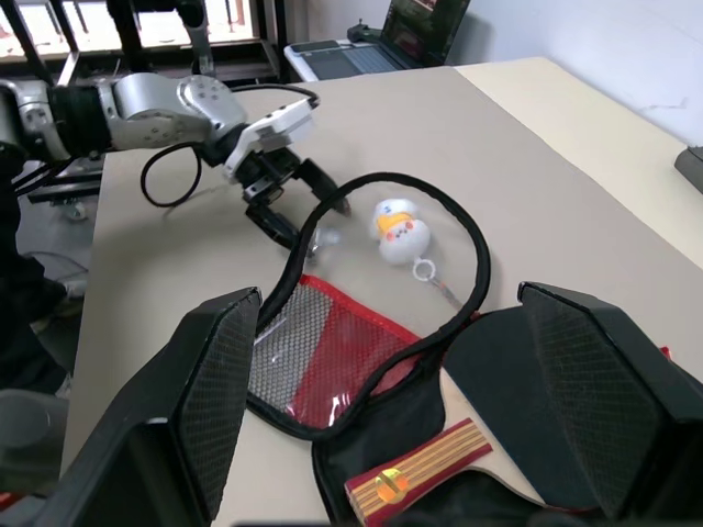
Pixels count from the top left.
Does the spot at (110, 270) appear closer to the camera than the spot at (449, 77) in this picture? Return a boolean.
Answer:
true
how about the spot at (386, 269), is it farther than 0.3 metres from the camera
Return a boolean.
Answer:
true
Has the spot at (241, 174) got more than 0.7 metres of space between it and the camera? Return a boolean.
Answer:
false
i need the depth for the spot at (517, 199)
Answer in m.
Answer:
around 0.499 metres
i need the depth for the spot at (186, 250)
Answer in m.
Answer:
around 0.419 metres
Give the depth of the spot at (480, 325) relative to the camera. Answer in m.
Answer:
around 0.355 metres
